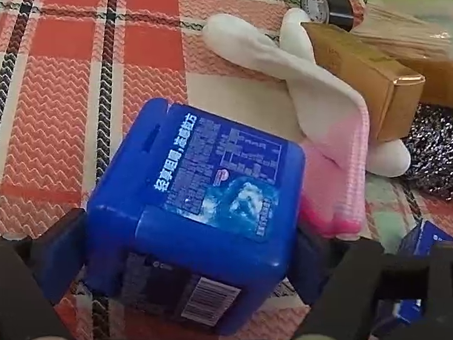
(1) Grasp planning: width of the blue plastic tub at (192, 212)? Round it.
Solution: 5 cm
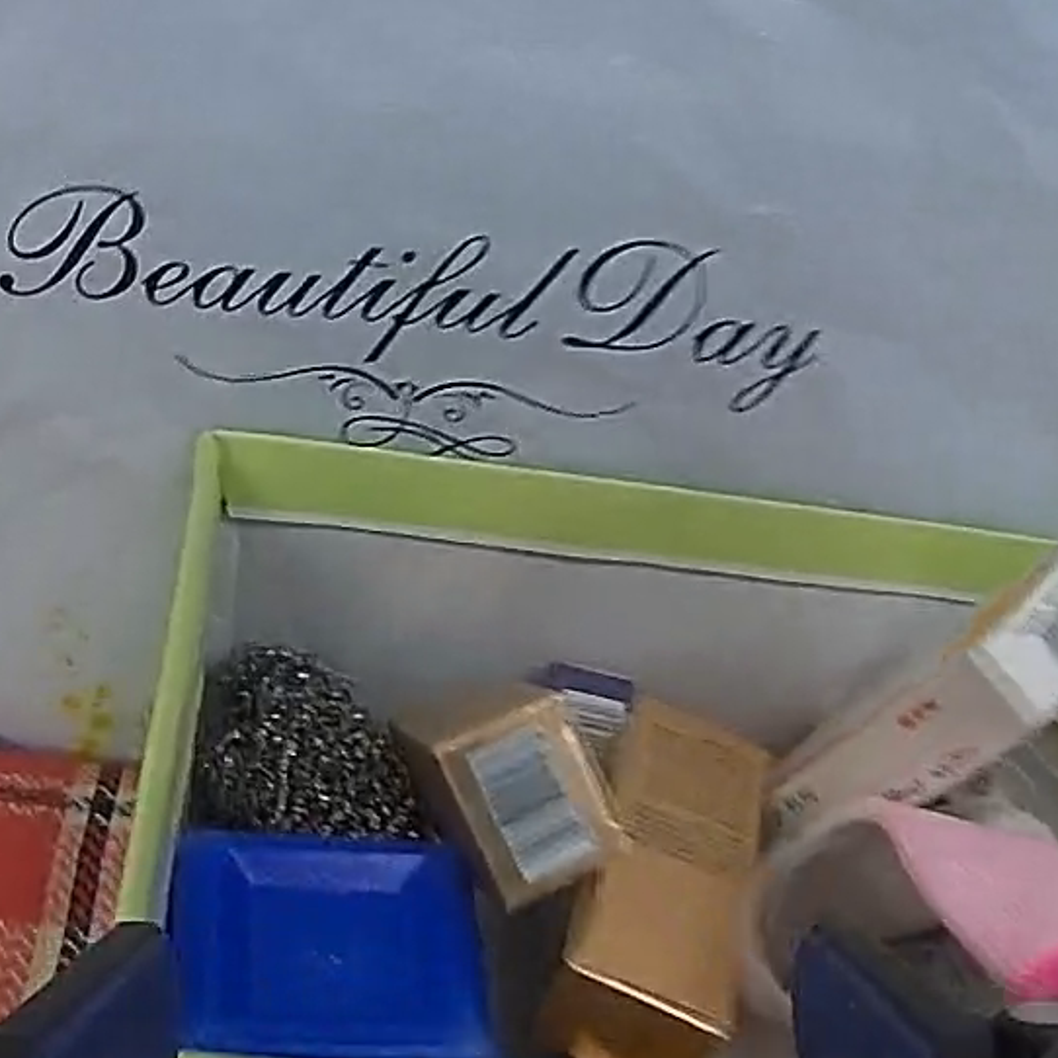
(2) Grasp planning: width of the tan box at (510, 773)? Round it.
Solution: 3 cm
